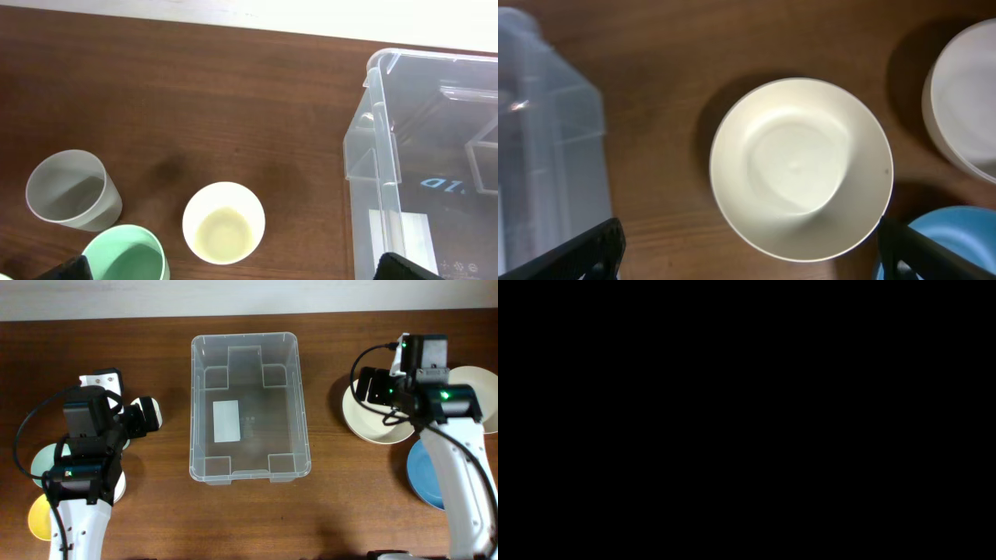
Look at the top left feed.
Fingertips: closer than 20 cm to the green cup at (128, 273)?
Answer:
no
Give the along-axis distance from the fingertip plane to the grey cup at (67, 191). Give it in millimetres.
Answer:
226
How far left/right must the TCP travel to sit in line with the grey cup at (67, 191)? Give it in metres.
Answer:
left: 0.198
